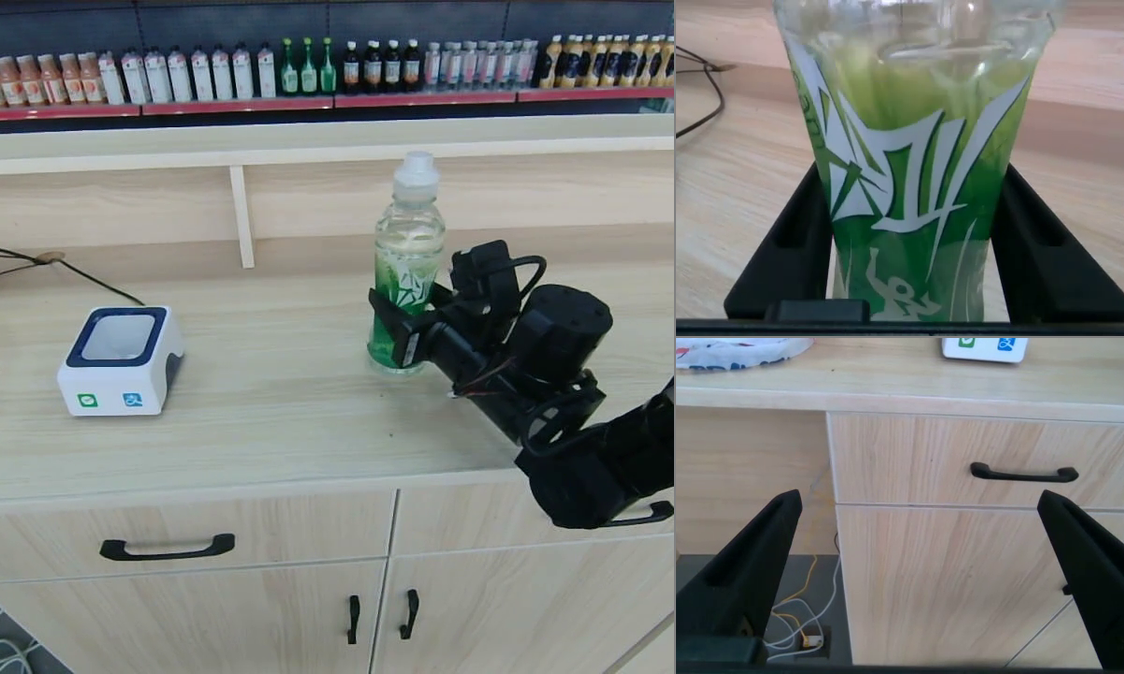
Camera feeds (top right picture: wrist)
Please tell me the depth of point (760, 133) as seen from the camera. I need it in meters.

It's 0.328 m away.

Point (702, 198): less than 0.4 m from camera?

yep

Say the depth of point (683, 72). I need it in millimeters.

About 543 mm from the camera.

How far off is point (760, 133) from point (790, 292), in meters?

approx 0.298 m

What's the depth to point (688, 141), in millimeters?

Its depth is about 319 mm.

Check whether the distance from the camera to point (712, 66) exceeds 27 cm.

yep

